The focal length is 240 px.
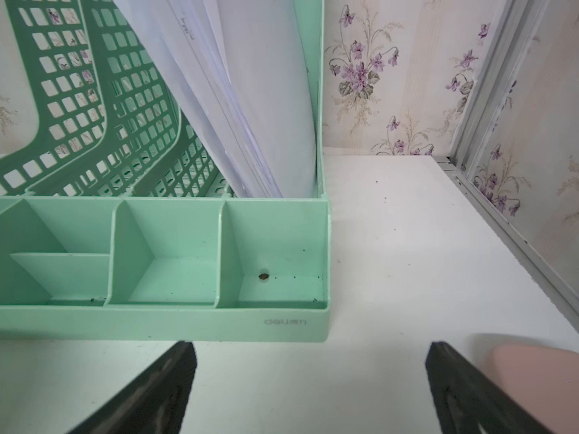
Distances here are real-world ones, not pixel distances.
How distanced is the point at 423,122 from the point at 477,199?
16.4cm

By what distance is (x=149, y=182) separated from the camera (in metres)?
0.235

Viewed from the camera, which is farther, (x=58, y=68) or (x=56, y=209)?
(x=58, y=68)

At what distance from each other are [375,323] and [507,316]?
0.118 meters

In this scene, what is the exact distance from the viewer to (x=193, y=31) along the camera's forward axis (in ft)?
0.590

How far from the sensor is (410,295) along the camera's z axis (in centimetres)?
22.1

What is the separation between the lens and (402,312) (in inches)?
8.22

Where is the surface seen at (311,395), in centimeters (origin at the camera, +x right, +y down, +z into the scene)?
(1.6, 11.4, 16.6)

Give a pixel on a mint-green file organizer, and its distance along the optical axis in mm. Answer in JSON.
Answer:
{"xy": [144, 323], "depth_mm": 188}

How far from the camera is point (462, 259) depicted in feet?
0.823

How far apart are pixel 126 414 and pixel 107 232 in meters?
0.198

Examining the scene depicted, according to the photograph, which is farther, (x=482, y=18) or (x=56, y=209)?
(x=482, y=18)

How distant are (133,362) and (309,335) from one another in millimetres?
133

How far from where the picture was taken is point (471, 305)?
8.27 inches

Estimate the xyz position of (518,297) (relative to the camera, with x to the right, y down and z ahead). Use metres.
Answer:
(0.215, 0.071, 0.214)

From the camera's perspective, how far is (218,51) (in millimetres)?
193

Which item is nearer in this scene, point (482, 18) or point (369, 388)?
point (369, 388)

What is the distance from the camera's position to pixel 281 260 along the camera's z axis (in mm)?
230
